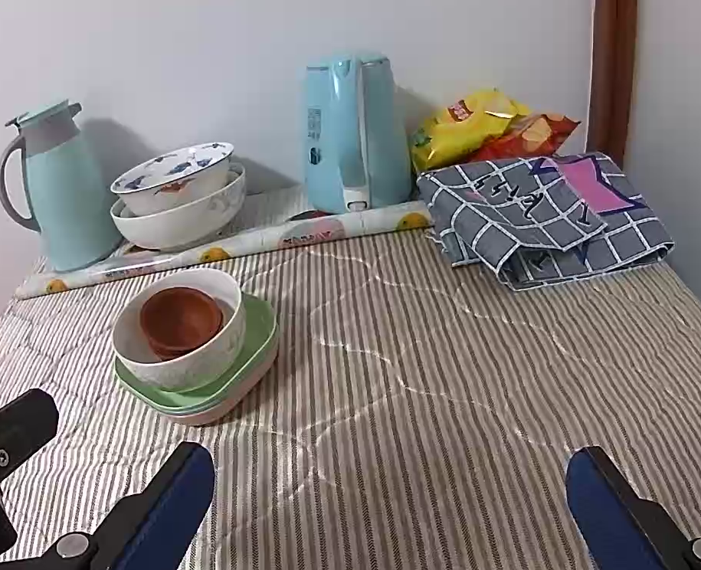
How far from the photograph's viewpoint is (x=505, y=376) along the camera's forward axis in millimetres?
373

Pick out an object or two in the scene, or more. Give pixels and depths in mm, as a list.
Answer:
- white bowl [187,361]: 336 mm
- teal kettle [355,135]: 496 mm
- folded checked cloth [543,220]: 499 mm
- teal thermos jug [57,189]: 548 mm

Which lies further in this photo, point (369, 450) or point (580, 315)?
point (580, 315)

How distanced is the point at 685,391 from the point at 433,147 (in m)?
0.439

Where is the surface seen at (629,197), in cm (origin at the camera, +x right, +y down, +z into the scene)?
(33.8, -11.4, 49.9)

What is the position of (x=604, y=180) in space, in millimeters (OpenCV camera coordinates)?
(311, -135, 515)

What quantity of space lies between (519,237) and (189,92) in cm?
51.1

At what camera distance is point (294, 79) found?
2.115 ft

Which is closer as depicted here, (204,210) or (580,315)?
(580,315)

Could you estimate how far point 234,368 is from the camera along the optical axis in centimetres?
37.4

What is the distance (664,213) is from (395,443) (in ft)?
1.886

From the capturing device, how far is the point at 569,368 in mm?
371

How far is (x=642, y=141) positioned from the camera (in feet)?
2.060

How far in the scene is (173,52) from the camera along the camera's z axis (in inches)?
23.54

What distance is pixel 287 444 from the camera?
13.62 inches

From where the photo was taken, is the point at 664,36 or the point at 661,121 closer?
the point at 664,36

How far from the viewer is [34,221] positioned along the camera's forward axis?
56.5 cm

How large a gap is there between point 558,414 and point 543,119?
404 mm
